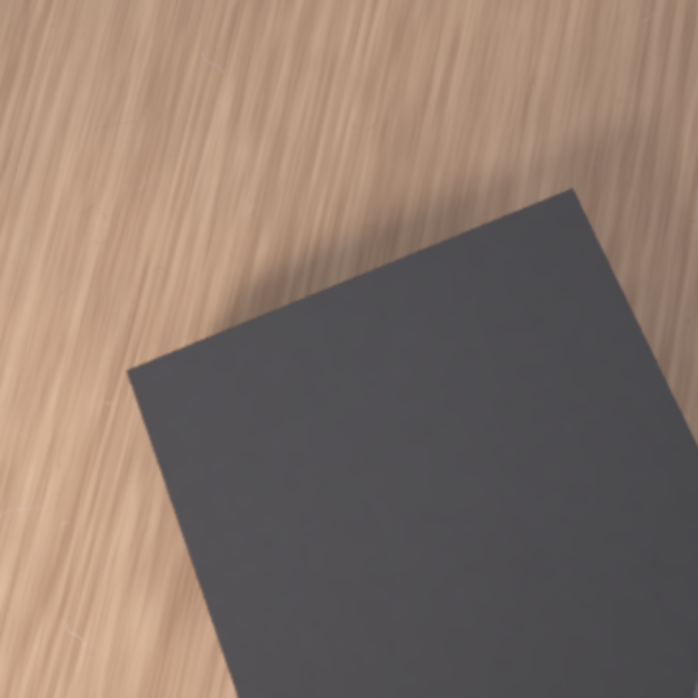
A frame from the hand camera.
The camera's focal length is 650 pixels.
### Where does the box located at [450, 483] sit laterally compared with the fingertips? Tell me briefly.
I'd say 64 mm to the right.

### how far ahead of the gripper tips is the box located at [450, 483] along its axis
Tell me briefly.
163 mm more.

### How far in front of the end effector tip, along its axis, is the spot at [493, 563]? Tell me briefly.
147 mm.

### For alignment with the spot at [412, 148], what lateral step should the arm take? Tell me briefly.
That's 71 mm to the right.

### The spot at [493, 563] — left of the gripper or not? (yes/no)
no

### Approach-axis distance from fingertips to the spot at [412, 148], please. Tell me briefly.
Around 320 mm forward.

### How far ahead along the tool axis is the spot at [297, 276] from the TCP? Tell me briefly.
That'd be 296 mm.

